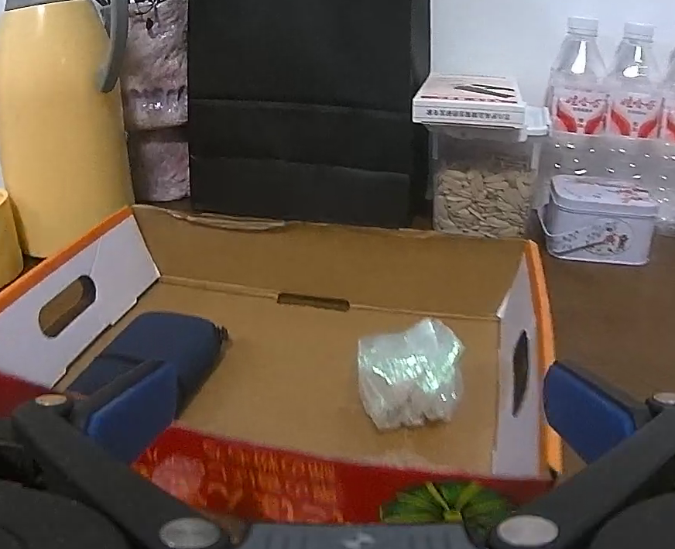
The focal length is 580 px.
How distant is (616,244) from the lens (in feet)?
1.677

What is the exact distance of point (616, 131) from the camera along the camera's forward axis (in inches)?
21.28

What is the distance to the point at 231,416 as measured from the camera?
0.349 m

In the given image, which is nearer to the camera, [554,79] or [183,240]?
[183,240]

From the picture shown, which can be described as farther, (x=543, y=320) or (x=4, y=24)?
(x=4, y=24)

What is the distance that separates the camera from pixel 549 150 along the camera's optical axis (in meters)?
0.570

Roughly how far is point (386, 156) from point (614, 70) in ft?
0.879

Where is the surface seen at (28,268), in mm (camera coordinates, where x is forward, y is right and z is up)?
(521, -310, 1)

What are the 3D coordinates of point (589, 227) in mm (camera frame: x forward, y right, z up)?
(510, 238, 42)

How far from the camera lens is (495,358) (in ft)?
1.296

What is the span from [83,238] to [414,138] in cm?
31.9

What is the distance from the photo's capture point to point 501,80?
56.8 centimetres

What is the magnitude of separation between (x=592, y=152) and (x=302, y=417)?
41.8cm

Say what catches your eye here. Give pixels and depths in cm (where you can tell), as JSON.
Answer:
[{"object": "open cardboard box", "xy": [532, 303], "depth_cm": 33.8}, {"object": "clear crinkled plastic packet", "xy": [412, 374]}, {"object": "seed jar", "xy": [484, 179], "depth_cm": 54.0}]

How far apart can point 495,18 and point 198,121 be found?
350 mm

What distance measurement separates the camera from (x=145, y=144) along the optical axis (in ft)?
2.112

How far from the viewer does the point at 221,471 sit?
0.817 ft
